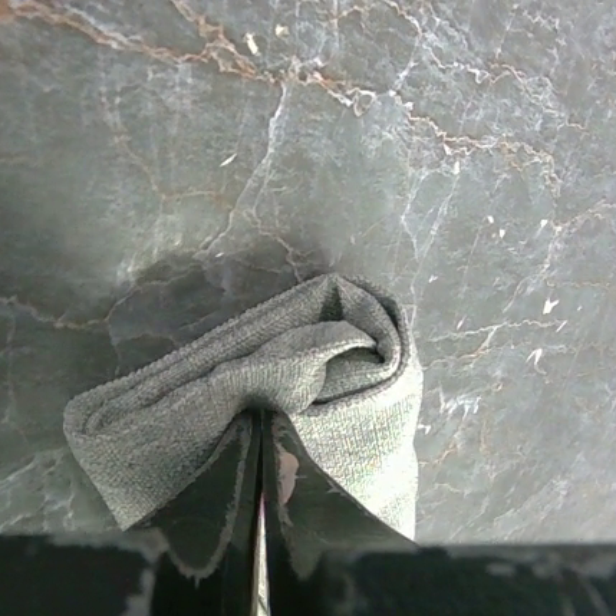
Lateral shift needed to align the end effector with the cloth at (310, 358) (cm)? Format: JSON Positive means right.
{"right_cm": 1.1}
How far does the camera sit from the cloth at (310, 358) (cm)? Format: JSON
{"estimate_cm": 13.8}
